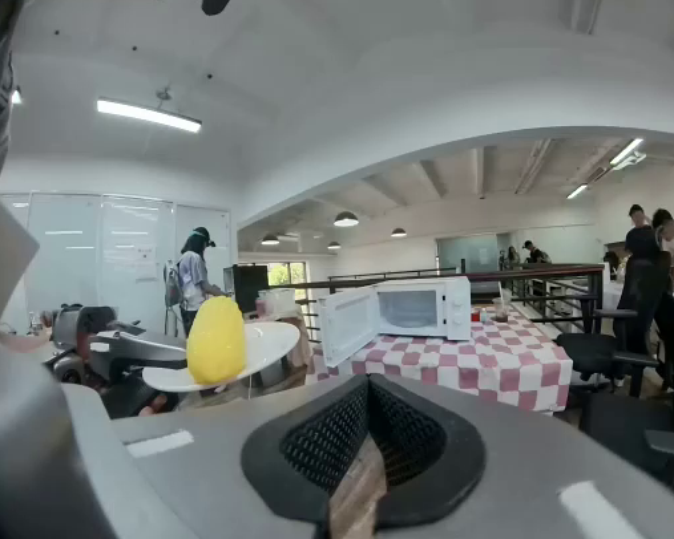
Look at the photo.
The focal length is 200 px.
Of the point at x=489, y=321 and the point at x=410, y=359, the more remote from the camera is the point at x=489, y=321.
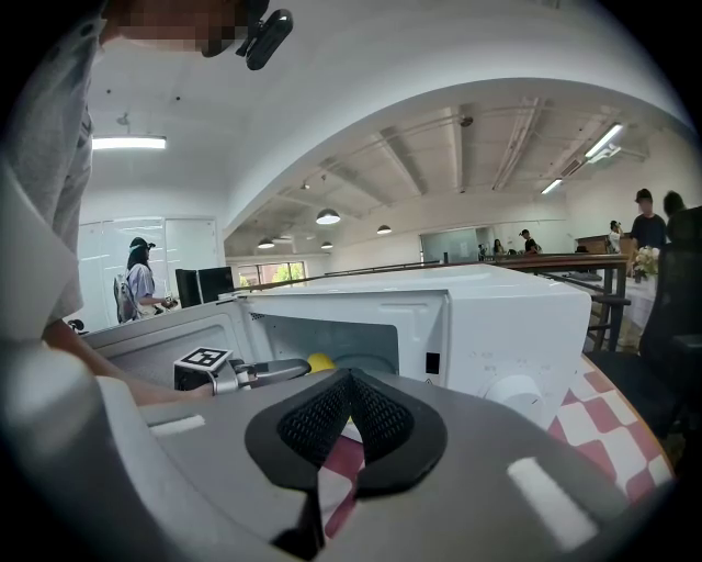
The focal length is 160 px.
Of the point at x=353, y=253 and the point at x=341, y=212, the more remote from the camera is the point at x=353, y=253.
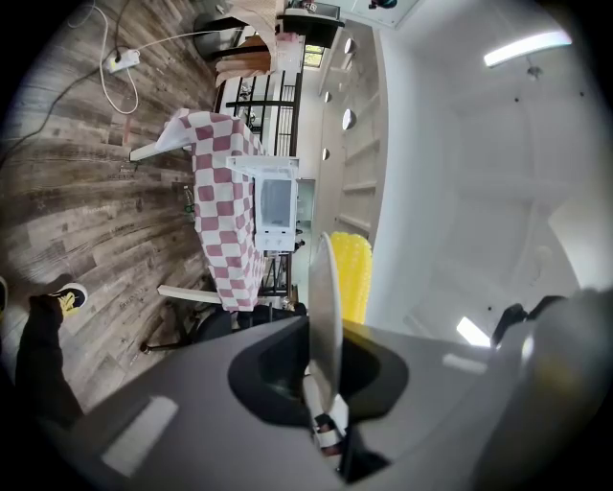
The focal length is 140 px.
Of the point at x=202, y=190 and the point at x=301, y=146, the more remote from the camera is the point at x=301, y=146.
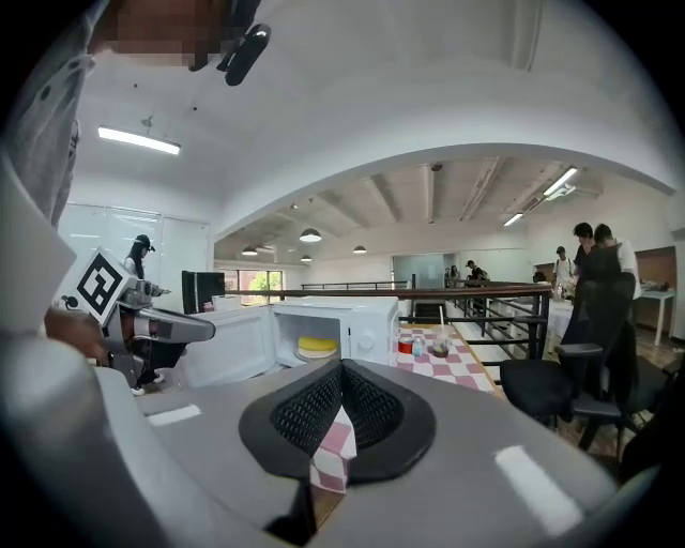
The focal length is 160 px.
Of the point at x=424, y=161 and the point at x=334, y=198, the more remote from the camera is the point at x=334, y=198.
